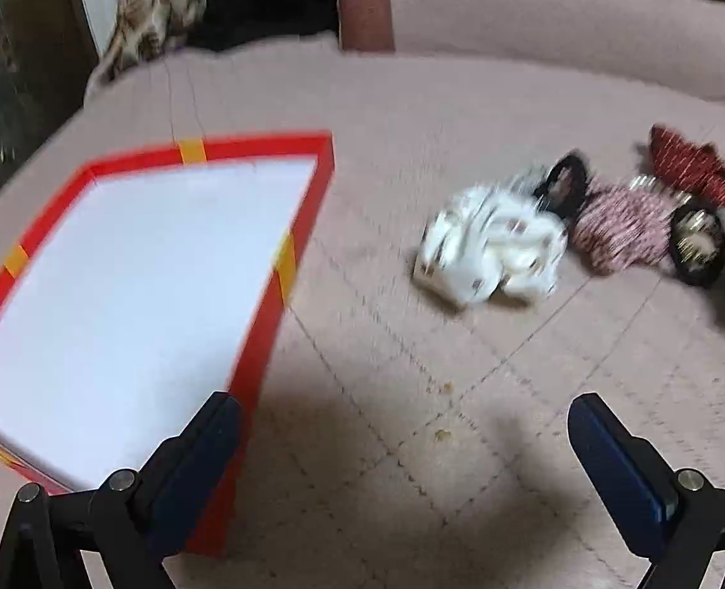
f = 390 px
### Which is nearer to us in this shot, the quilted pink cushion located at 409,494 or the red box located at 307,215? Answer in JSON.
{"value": "quilted pink cushion"}

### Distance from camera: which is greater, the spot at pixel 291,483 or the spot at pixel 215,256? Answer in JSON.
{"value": "spot at pixel 215,256"}

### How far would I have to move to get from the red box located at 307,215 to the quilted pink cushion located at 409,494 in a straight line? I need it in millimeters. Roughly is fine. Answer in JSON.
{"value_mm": 161}

